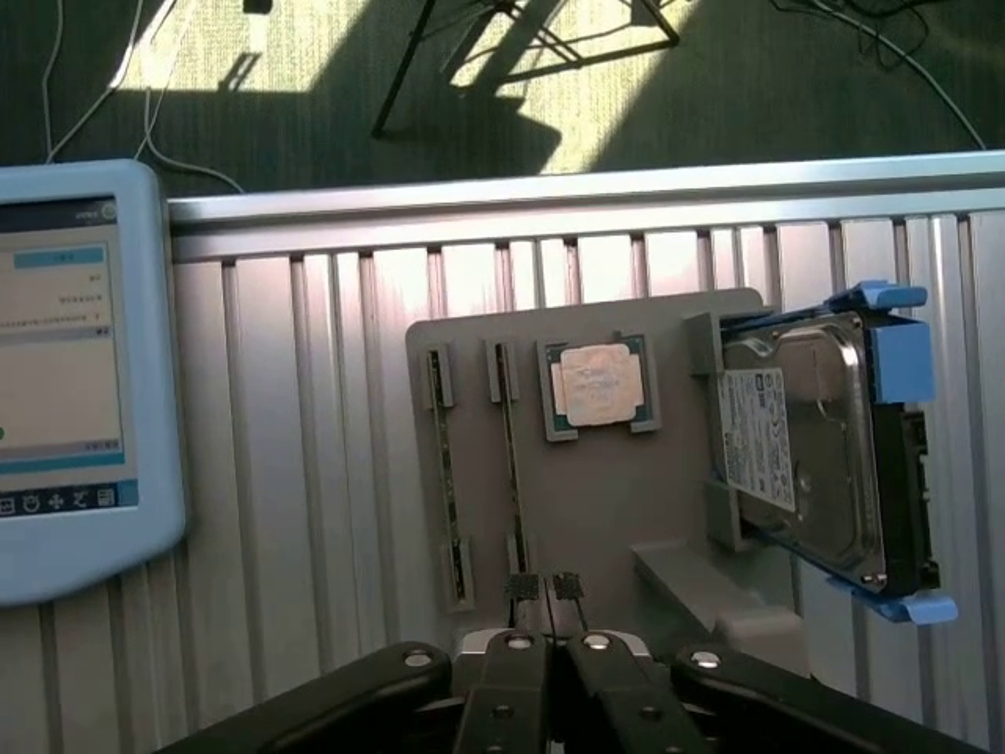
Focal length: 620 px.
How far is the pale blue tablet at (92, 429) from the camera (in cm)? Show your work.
Physical span ≈ 21.7 cm
Edge pixels: (92, 164), (92, 581)
Span in pixels = 581 - 164 = 417 px
Depth = focal length * physical span / span in pixels = 620 * 21.7 / 417 = 32.3 cm
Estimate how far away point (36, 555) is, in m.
0.313
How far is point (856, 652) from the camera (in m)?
0.367
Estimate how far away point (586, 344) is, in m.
0.344
